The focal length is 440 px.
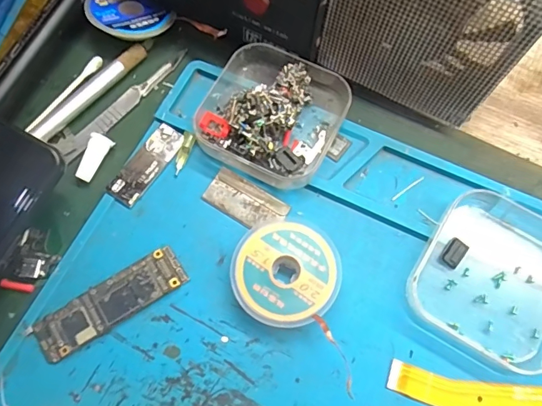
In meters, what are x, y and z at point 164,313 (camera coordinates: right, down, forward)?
(-0.046, 0.048, 0.191)

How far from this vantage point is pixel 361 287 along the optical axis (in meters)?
0.20

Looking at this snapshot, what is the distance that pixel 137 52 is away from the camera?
0.764 feet

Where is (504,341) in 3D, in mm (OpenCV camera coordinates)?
(99, 59, 189)

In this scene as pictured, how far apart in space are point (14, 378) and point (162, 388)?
60 millimetres

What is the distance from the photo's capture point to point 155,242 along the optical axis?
20.3cm

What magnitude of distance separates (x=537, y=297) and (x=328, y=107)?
0.418 ft

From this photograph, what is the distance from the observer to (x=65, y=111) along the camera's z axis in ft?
0.72

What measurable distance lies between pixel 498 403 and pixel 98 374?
16.4cm

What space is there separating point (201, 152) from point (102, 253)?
0.07 m

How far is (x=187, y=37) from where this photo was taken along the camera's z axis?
0.24 m

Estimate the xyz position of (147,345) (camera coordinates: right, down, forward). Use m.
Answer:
(-0.052, 0.060, 0.186)

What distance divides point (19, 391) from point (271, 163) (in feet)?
0.47

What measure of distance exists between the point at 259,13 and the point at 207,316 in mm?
136

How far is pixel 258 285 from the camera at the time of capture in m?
0.18

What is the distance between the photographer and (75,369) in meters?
0.18

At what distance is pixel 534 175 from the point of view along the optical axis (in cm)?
22.1

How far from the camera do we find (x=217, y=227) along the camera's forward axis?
0.21 metres
